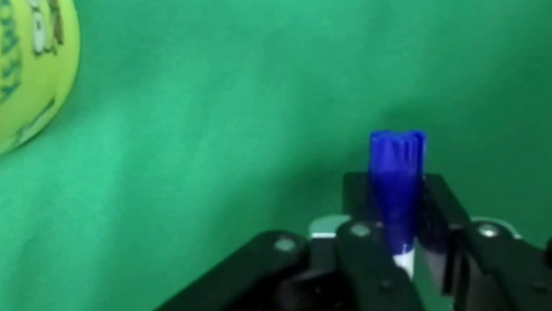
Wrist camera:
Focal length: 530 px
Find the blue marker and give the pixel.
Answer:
x=397, y=183
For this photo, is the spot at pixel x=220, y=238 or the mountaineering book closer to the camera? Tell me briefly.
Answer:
I can't spot any mountaineering book.
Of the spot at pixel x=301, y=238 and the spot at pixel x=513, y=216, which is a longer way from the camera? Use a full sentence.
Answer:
Ranking the spot at pixel x=301, y=238 and the spot at pixel x=513, y=216 by depth, the farther comes out as the spot at pixel x=513, y=216.
